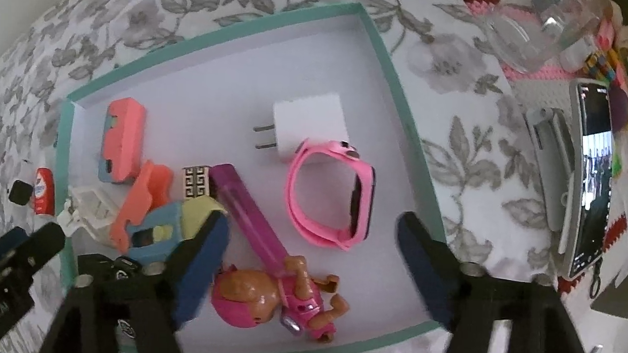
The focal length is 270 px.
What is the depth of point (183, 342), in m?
0.149
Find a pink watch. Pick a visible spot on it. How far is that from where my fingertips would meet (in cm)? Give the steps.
Where the fingertips would meet: pixel (312, 215), depth ≈ 12.9 cm
Pink watch: pixel (316, 233), depth ≈ 15.1 cm
Forward = object depth − fingertip depth = 15.1 − 12.9 = 2.2 cm
Right of the fingertips ≈ 0.3 cm
Down from the fingertips ≈ 1.7 cm
Straight-line distance = √(forward² + right² + down²) = √(2.2² + 0.3² + 1.7²) = 2.8 cm
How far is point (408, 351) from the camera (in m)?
0.139
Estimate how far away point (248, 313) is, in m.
0.124
